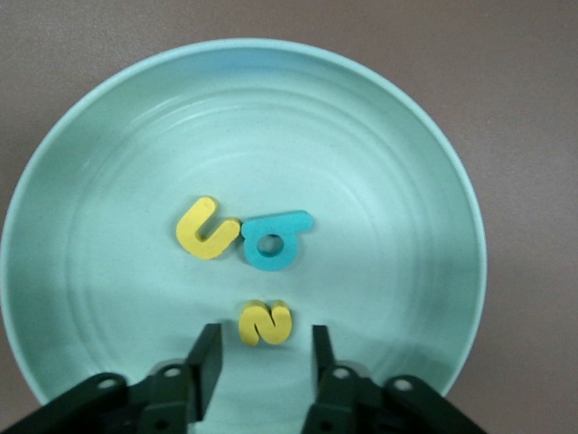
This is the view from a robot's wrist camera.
> Which side of the fingers is the green plate at [379, 136] on, and how far over?
[A] 49 mm left
[B] 49 mm right
[B] 49 mm right
> Per the end effector's camera, does it need to go up or down to point at the green plate at [379, 136]?
[A] down
[B] up
[B] up
